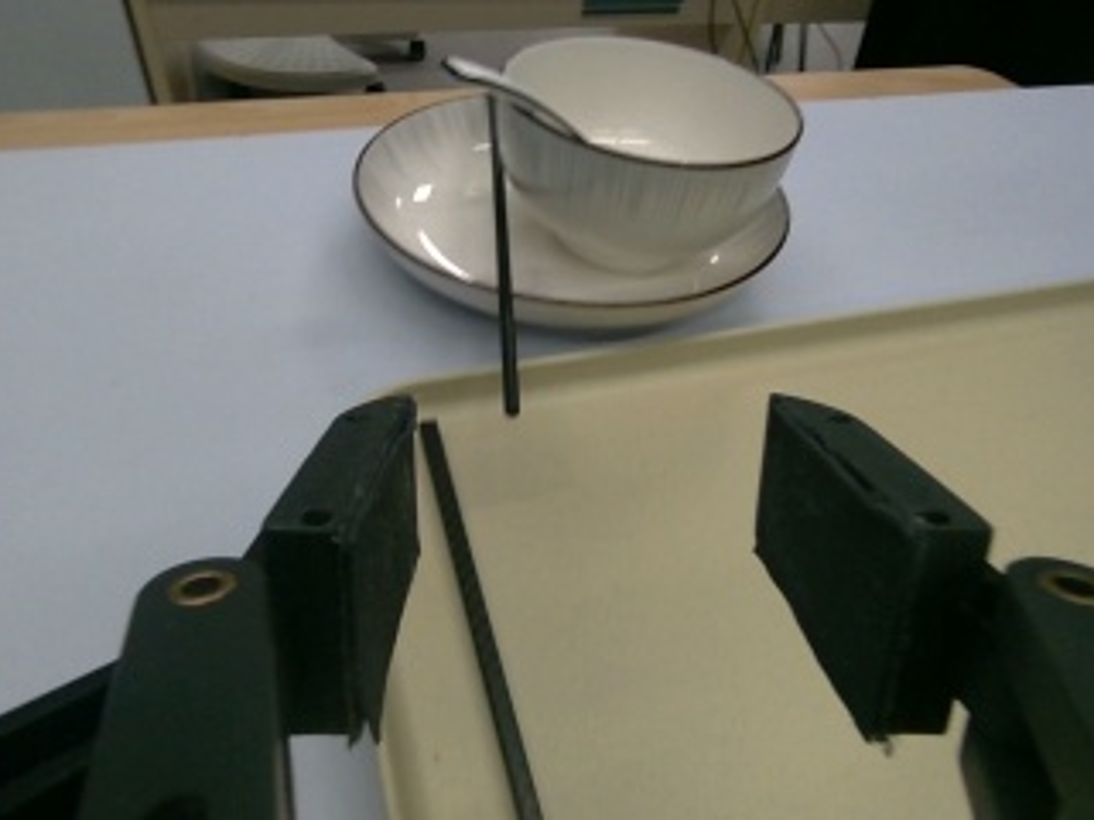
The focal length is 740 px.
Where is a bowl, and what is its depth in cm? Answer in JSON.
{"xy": [647, 193], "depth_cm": 24.7}
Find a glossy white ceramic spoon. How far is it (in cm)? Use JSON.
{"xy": [466, 70], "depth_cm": 23.3}
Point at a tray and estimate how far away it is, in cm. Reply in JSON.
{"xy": [1054, 394], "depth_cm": 27.8}
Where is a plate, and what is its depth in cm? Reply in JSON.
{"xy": [425, 169], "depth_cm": 34.3}
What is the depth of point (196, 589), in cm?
6.7
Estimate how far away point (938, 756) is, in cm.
17.7
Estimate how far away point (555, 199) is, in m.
0.26
